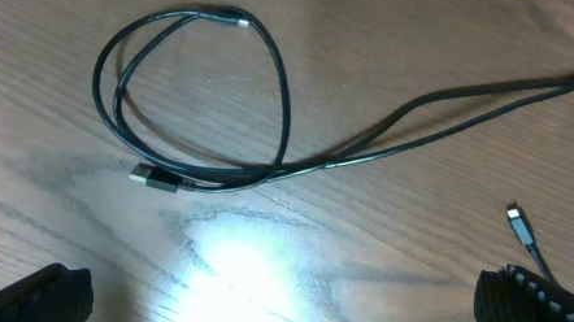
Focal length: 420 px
1. What's the depth to pixel (130,157) (inches)? Just the number.
11.5
2. Pixel (212,31) is how far from the camera (inches)? Just the number.
10.9
3. Find the depth of pixel (165,248). Answer in inches. Just the number.
12.0
